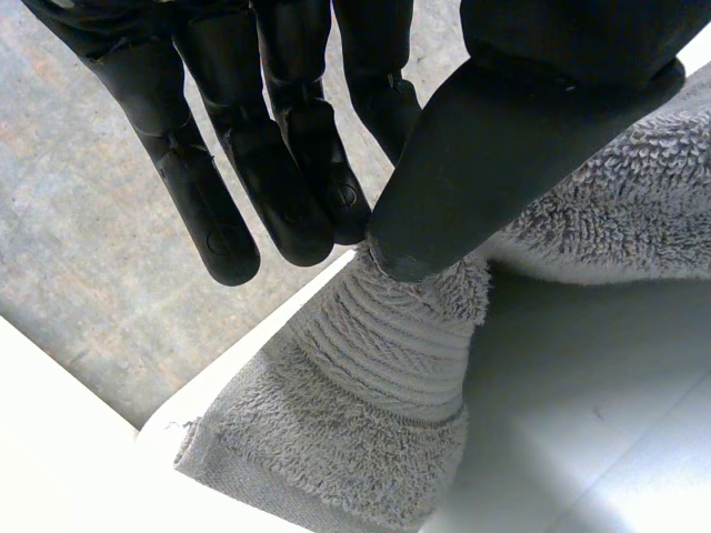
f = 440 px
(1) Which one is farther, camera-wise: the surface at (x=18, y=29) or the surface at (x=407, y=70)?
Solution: surface at (x=407, y=70)
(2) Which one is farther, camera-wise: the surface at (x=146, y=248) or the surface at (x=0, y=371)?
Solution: surface at (x=146, y=248)
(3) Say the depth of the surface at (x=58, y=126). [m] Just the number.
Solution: 0.565
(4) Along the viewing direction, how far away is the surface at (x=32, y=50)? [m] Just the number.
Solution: 0.541
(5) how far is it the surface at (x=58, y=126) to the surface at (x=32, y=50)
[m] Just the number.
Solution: 0.091
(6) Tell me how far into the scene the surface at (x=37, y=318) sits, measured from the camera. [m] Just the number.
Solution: 0.603
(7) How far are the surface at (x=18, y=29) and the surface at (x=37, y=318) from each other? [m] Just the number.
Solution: 0.371
